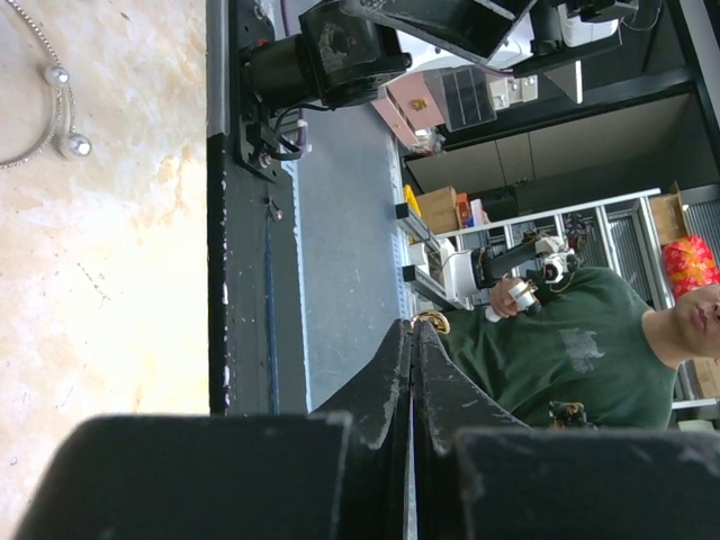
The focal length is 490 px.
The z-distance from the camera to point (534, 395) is 104 cm.
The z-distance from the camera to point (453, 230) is 394 cm.
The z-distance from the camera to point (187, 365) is 35 cm.
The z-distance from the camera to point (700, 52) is 367 cm.
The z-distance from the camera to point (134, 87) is 35 cm.
